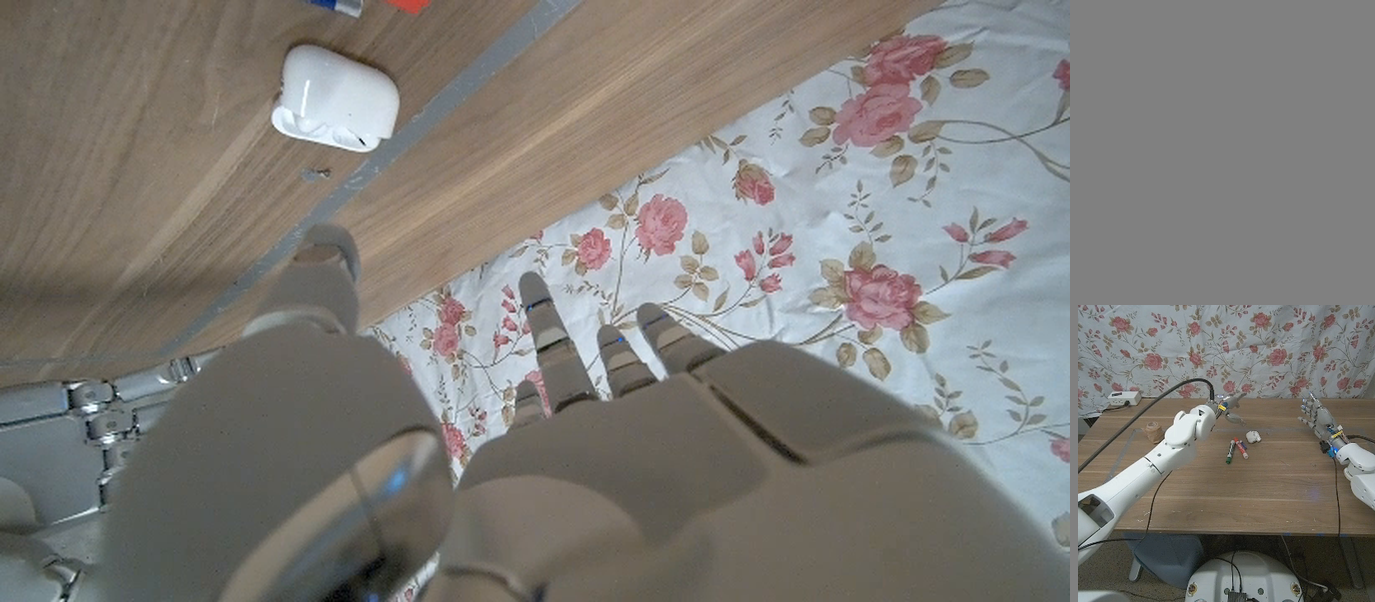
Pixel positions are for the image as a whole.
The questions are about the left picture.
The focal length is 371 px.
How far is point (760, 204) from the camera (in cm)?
39.2
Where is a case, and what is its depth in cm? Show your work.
Pixel: (334, 97)
Edges: (328, 144), (347, 58)
Apparent size = √((347 − 328)² + (144 − 58)²) = 88 px
True size ≈ 4.7 cm
Depth = focal length × true size ÷ apparent size = 371 × 4.7 ÷ 88 = 19.8 cm
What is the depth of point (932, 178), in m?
0.330
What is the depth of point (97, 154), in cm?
20.7
